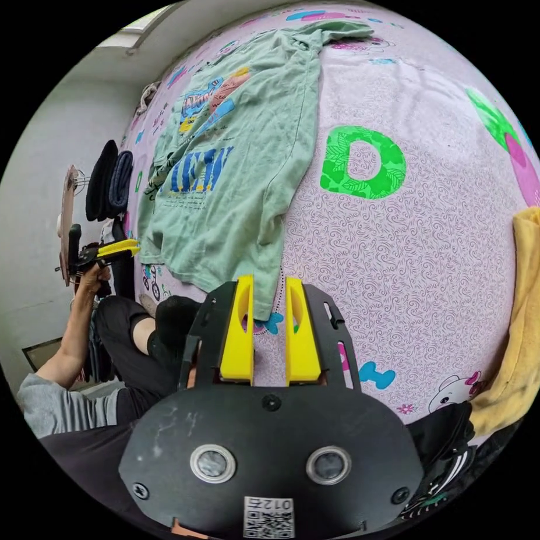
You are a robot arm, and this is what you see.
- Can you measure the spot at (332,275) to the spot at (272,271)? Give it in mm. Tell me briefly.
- Straight-line distance, the spot at (332,275) to the spot at (272,271): 107 mm.
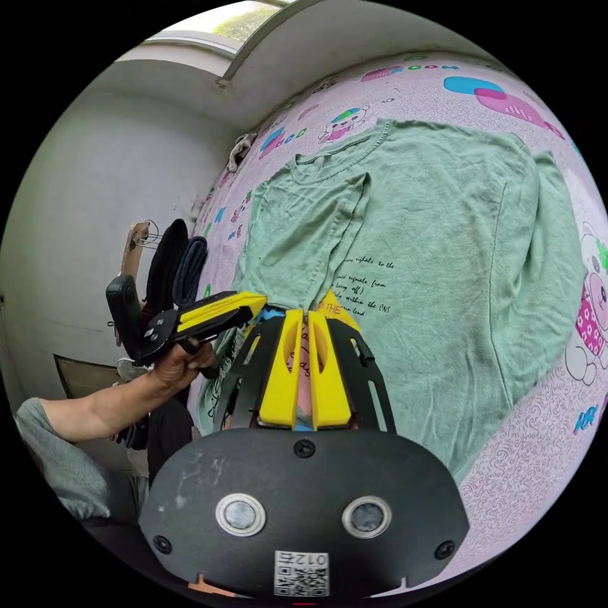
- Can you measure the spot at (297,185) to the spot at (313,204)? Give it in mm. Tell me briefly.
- Straight-line distance, the spot at (297,185) to the spot at (313,204): 153 mm.
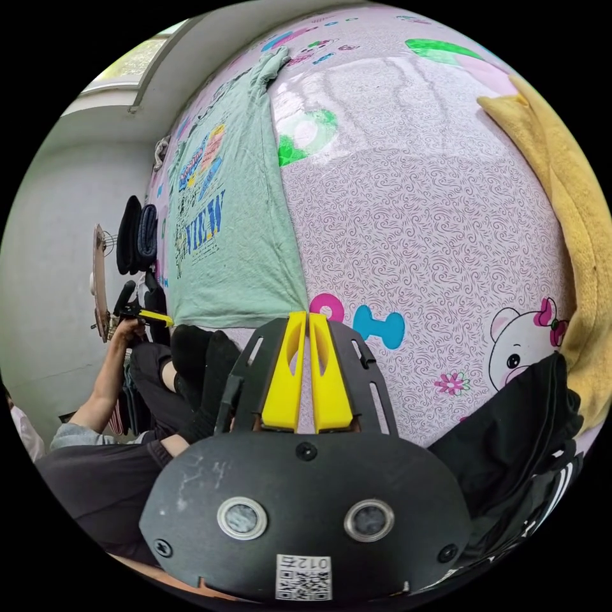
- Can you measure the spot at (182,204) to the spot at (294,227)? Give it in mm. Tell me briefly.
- Straight-line distance, the spot at (182,204) to the spot at (294,227): 682 mm.
